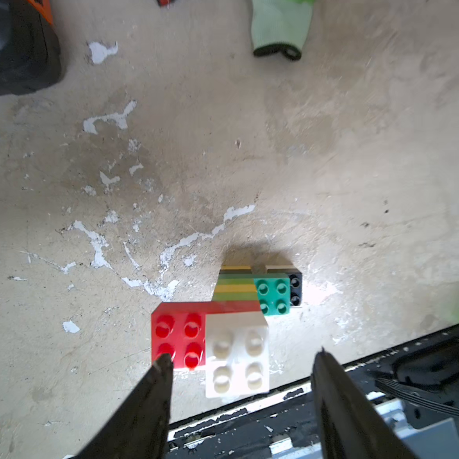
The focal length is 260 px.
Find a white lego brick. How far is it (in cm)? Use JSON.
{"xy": [236, 333], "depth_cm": 13.0}
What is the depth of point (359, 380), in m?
0.292
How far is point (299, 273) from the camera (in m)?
0.249
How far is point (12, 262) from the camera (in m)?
0.276
